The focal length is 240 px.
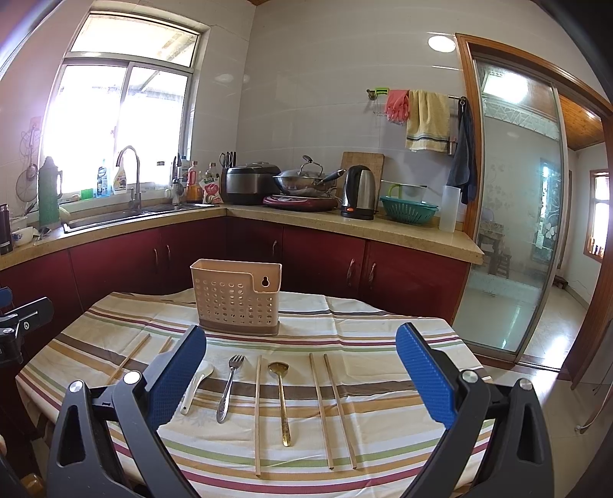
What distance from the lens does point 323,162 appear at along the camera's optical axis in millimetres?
1419

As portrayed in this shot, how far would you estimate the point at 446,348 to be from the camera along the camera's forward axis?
0.451 metres

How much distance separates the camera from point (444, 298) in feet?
2.333

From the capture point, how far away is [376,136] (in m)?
1.192

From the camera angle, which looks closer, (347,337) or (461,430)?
(461,430)

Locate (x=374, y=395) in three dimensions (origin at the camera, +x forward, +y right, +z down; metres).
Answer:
(0.337, 0.129, 0.227)

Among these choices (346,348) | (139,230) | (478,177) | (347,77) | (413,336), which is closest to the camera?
(413,336)

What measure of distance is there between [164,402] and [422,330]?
0.603 m

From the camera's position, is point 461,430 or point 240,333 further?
point 240,333

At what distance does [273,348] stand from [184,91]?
1.920 m

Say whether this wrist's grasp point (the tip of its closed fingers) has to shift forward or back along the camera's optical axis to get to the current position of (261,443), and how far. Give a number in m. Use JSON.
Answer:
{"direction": "forward", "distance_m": 0.120}

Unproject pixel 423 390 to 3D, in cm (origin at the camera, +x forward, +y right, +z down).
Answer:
(7.9, 5.3, 5.5)

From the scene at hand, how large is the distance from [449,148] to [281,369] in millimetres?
1259

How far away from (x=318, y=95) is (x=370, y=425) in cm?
171.6

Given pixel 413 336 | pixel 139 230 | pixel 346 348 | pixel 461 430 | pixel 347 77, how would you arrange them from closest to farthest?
pixel 461 430, pixel 413 336, pixel 346 348, pixel 139 230, pixel 347 77

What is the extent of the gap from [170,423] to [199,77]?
2.003 meters

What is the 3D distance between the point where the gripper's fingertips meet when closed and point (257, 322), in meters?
0.379

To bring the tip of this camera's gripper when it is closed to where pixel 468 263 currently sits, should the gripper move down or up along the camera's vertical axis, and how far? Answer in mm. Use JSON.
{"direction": "up", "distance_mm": 34}

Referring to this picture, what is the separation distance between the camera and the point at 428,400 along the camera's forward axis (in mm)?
73

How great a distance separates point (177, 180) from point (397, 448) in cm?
161.8

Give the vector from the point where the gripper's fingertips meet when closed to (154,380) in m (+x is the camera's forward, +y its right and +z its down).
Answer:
(-0.063, -0.054, 0.007)

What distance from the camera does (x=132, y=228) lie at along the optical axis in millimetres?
723

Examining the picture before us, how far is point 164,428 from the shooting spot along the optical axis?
236 millimetres

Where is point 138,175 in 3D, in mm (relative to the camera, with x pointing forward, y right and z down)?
(1047, -923, -498)

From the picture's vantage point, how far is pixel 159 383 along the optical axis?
66 mm

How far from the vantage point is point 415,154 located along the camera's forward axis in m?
1.099
